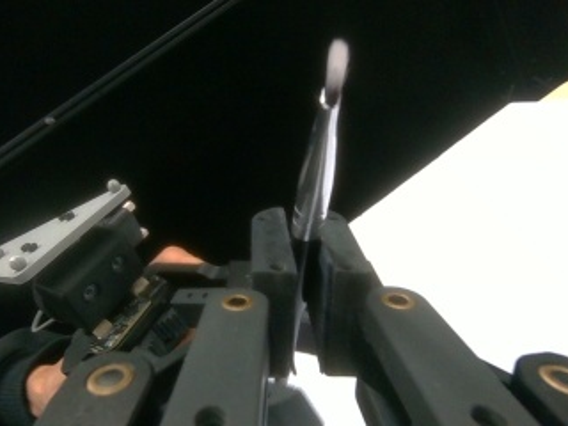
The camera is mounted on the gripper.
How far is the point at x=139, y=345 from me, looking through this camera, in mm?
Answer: 179 millimeters.
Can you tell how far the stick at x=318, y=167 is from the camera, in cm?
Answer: 8.4 centimeters.
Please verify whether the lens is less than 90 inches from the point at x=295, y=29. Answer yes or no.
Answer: Yes.
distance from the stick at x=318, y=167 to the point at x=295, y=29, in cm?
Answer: 104.3 centimeters.
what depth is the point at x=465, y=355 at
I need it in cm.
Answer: 5.8 centimeters.
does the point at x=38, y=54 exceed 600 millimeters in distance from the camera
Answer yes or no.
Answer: Yes.
